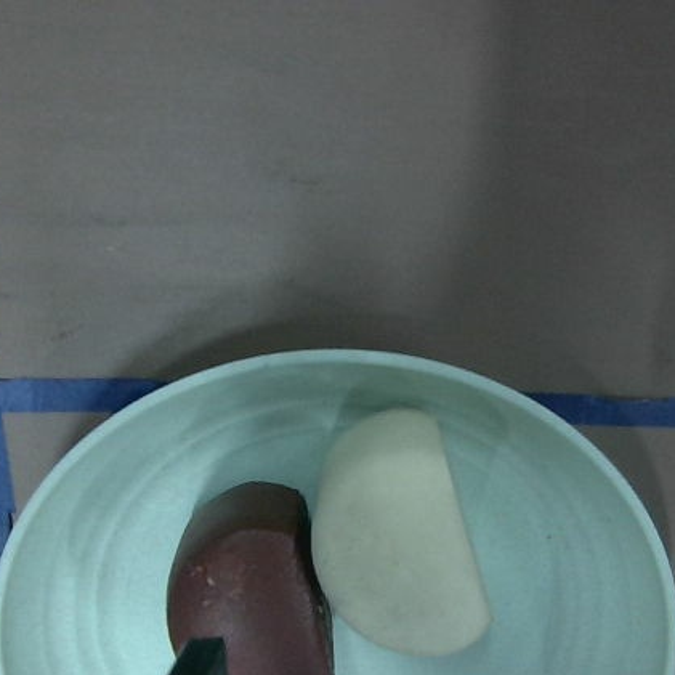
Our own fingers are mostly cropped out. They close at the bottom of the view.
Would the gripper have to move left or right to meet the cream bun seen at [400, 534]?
left
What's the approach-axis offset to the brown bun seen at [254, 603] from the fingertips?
1.1 in
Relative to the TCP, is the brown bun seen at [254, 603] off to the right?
no
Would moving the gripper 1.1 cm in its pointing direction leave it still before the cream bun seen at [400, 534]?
yes
